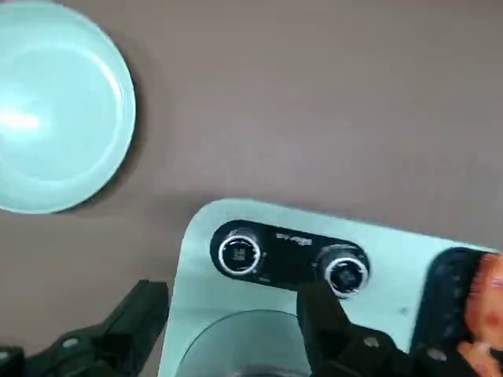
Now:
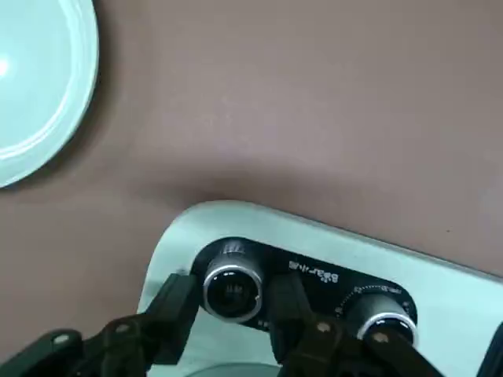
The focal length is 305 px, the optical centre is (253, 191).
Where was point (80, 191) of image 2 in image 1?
[126, 204]
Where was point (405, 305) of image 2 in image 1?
[360, 257]
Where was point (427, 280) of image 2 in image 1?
[374, 237]
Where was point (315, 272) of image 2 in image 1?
[294, 239]
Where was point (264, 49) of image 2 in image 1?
[248, 92]
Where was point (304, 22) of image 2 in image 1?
[274, 71]
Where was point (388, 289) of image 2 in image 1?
[347, 246]
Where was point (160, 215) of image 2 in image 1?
[185, 216]
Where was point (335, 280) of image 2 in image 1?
[309, 243]
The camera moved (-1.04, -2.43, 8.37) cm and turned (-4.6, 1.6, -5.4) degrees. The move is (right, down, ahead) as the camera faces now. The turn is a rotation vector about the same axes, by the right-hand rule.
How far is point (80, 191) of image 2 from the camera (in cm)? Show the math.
In image 1: (126, 204)
Lens distortion: small
Corrected for the turn = (126, 204) rotated by (4.6, -1.6, 5.4) degrees = (116, 167)
Parallax in x = 116 - 80 = 36 px
Pixels from centre = 116 - 253 = -137 px
Depth = (focal length * move right - pixels from centre * move ahead) / parallax = (305 * (-1.04) - (-137) * 8.37) / 36 = (-317.2 - (-1146.69)) / 36 = 829.49 / 36 = 23.0 cm
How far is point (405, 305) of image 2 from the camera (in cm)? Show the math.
In image 1: (360, 257)
Lens distortion: small
Corrected for the turn = (360, 257) rotated by (4.6, -1.6, 5.4) degrees = (344, 240)
Parallax in y = 240 - 305 = -65 px
Pixels from centre = 240 - 191 = 49 px
Depth = (focal length * move down - pixels from centre * move ahead) / parallax = (305 * (-2.43) - 49 * 8.37) / (-65) = (-741.15 - 410.13) / (-65) = -1151.28 / (-65) = 17.7 cm
